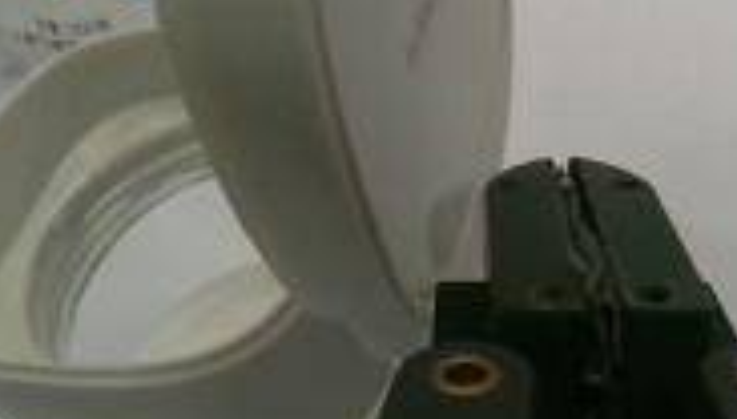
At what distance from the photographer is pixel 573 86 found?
279 mm

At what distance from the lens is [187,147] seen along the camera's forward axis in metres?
0.188

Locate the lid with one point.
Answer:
(328, 2)

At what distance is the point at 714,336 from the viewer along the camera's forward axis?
3.04 inches

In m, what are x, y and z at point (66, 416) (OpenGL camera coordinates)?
(-0.043, -0.030, -0.135)

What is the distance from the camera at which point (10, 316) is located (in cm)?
16.4

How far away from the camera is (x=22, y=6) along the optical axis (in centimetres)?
32.3

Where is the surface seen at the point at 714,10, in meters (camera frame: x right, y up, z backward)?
(0.119, 0.068, -0.285)

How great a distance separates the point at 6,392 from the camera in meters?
0.135

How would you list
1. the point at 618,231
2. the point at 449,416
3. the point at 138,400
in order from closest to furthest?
the point at 449,416
the point at 618,231
the point at 138,400

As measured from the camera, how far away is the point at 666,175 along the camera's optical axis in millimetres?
248

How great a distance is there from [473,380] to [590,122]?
20.7 cm

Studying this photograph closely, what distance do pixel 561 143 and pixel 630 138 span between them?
2.1 centimetres

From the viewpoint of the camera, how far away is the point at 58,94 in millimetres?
175

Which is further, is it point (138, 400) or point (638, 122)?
point (638, 122)

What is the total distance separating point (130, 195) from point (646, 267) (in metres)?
0.131

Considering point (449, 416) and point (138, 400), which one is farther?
point (138, 400)

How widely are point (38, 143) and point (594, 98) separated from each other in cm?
16.9
